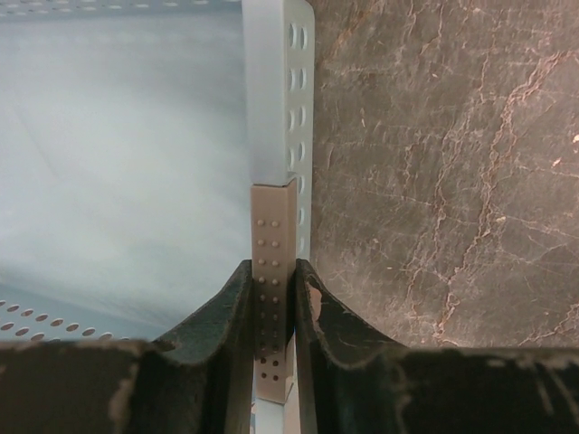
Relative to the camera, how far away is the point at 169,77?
199 mm

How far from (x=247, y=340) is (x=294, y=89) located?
0.075 meters

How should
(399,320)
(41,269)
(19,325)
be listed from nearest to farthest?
(399,320)
(19,325)
(41,269)

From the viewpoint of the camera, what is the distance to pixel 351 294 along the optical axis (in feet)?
0.681

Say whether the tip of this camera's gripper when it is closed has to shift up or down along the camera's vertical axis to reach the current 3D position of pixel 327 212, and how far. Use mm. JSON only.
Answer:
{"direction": "up", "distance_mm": 21}

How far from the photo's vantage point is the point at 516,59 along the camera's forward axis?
148 millimetres

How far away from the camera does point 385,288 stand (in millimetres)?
200

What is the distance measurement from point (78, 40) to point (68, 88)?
0.095 ft

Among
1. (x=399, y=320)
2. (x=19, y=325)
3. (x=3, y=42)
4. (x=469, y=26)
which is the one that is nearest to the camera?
(x=469, y=26)

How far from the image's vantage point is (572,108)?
14.7 centimetres

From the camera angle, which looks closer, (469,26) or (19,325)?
(469,26)

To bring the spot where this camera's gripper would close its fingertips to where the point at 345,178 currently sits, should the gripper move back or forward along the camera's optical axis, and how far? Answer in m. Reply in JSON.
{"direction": "forward", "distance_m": 0.038}

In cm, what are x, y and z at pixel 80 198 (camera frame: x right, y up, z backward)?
(-13.5, 1.2, -24.9)

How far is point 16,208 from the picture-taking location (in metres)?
0.275

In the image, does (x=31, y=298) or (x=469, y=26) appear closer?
(x=469, y=26)

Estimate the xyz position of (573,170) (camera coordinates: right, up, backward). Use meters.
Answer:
(0.111, 0.018, -0.154)

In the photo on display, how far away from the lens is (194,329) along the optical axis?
0.082 metres

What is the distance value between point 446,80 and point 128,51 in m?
0.156

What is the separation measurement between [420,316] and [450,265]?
0.106 ft

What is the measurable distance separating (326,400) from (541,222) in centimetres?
14.6

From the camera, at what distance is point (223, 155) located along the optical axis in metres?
0.203

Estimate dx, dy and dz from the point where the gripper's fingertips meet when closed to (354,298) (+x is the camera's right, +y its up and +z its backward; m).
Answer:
(0.040, -0.024, -0.059)

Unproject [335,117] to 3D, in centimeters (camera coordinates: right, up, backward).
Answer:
(2.1, 4.5, -17.8)

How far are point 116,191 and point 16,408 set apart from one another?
0.226 metres

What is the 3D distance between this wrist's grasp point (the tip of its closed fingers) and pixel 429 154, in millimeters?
83

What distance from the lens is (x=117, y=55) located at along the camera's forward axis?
204 millimetres

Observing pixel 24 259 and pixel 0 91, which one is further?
pixel 24 259
